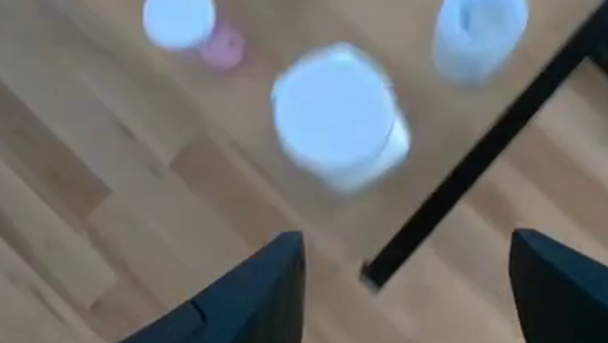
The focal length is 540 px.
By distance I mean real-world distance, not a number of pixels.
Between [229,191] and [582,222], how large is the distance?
269 millimetres

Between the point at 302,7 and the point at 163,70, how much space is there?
2.96 inches

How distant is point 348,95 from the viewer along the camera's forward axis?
174mm

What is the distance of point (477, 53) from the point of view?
20.9cm

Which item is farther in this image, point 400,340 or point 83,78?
point 83,78

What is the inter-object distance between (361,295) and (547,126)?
19.0 centimetres

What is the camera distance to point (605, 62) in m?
0.370

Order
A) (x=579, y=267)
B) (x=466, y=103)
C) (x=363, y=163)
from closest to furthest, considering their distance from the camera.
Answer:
1. (x=579, y=267)
2. (x=363, y=163)
3. (x=466, y=103)

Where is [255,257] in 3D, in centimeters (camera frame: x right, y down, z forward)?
(-0.8, 1.5, 9.3)

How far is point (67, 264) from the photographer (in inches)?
17.23

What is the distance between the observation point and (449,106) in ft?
0.822

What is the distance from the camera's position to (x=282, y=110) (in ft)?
0.584

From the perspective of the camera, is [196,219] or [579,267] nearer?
[579,267]

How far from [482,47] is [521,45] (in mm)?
55

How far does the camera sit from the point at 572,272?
0.261 ft

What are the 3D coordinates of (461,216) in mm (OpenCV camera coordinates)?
(120, 34, 398)

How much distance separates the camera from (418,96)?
0.831 feet

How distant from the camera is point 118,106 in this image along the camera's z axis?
0.434 meters

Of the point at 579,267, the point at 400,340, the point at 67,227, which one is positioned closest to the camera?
the point at 579,267

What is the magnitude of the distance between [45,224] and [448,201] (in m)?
0.340

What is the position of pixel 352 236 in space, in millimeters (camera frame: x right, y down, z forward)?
(24, 31, 256)

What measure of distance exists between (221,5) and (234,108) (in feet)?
0.169

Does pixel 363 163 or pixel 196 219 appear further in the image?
pixel 196 219
